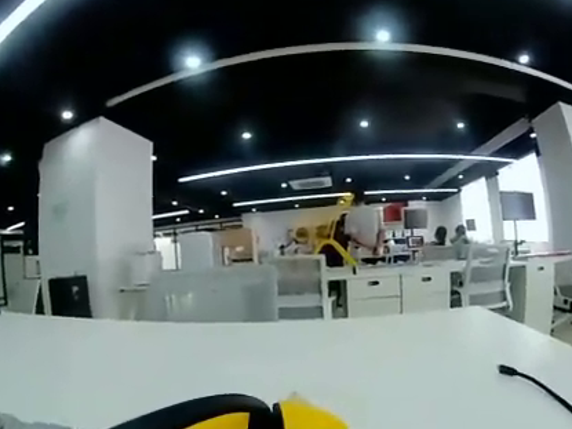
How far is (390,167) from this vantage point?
211.82 inches

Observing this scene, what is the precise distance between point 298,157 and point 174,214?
2429 mm

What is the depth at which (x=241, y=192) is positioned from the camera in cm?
518.2

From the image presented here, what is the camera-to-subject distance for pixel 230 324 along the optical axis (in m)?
0.75

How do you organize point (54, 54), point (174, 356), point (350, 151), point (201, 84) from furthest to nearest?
point (350, 151) → point (201, 84) → point (54, 54) → point (174, 356)

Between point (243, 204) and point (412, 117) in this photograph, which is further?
point (243, 204)

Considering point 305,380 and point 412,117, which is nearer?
point 305,380

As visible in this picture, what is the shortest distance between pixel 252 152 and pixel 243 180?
0.57 m

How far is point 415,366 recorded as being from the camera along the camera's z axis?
1.225 ft

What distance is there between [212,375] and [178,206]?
5065 mm

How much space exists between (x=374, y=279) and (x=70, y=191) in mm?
2931

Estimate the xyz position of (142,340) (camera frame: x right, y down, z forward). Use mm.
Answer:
(-348, 296, 596)

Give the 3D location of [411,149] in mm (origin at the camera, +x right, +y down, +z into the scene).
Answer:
(2326, -1267, 5002)

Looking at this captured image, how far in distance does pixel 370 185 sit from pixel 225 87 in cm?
337.9

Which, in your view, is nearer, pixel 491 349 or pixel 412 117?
pixel 491 349

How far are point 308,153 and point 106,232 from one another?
11.924 feet

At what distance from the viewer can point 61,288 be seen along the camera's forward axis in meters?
1.90

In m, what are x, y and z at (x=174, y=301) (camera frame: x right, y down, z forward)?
(-0.356, 0.271, 0.851)

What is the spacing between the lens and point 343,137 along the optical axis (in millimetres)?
4567

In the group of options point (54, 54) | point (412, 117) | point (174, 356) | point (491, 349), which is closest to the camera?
point (491, 349)

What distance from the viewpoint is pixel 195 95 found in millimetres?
3143

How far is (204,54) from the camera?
2.44 m

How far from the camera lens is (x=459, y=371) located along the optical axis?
32.3cm
